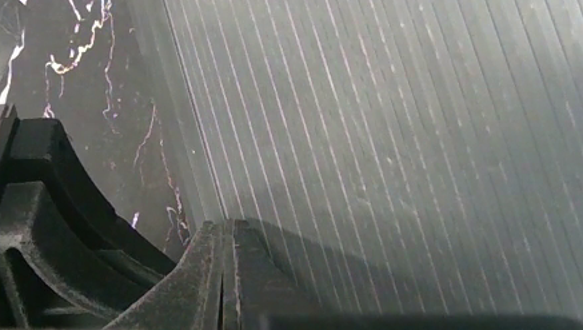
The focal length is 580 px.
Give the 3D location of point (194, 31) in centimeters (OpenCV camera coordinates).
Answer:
(-2.7, -3.6, 15.4)

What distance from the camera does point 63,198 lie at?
167 millimetres

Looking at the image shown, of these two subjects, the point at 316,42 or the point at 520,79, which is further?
the point at 316,42

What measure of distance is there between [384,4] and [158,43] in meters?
0.067

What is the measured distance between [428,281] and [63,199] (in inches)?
4.17

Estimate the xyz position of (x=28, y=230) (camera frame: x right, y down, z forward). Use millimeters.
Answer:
(-66, 16, 140)

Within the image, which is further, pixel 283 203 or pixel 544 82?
pixel 283 203

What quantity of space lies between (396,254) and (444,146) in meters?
0.026

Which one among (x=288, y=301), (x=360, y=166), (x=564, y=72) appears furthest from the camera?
(x=360, y=166)

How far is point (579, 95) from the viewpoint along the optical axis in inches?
4.44

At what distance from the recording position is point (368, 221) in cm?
13.5

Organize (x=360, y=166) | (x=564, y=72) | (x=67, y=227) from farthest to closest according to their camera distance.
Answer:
1. (x=67, y=227)
2. (x=360, y=166)
3. (x=564, y=72)

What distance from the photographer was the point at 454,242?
0.126 m

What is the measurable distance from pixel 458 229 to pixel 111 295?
0.332 feet

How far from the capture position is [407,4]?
0.416ft

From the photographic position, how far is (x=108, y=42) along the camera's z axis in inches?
12.03

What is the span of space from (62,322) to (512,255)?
0.401 ft

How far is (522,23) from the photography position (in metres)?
0.116

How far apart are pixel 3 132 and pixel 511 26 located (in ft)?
0.456

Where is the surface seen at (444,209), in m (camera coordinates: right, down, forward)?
(0.032, 0.009, 0.126)

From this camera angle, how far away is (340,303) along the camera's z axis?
14.0 cm

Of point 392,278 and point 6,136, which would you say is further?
point 6,136

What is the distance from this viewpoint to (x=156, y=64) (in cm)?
16.3
